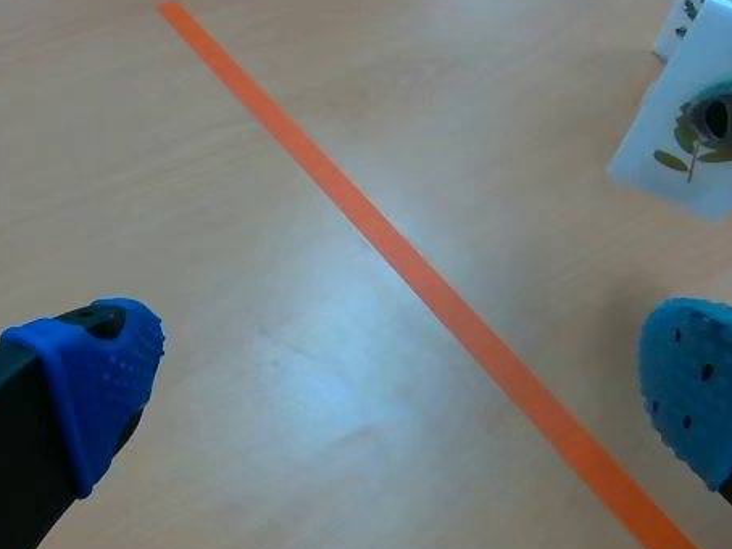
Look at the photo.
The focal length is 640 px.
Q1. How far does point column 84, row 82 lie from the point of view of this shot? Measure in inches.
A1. Its depth is about 18.3 inches.

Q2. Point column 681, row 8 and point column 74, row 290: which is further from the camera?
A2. I'd go with point column 681, row 8.

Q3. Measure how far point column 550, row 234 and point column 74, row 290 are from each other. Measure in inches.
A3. Looks like 11.2 inches.

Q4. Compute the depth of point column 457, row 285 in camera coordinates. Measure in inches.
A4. The camera is 14.6 inches from point column 457, row 285.

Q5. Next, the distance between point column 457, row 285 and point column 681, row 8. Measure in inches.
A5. Just about 12.3 inches.

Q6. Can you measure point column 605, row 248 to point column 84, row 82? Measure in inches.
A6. Around 15.1 inches, point to point.

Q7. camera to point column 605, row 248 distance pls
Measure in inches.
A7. Point column 605, row 248 sits about 15.5 inches away.

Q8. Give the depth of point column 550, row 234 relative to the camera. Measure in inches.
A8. About 15.6 inches.

